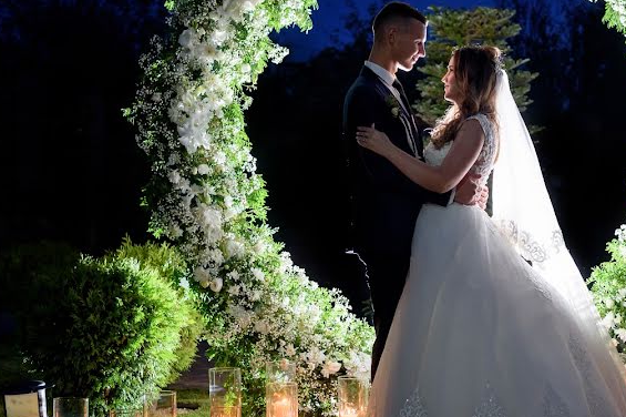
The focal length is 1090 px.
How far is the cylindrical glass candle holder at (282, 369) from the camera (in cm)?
644.5
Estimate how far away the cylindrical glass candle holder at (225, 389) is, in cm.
609.0
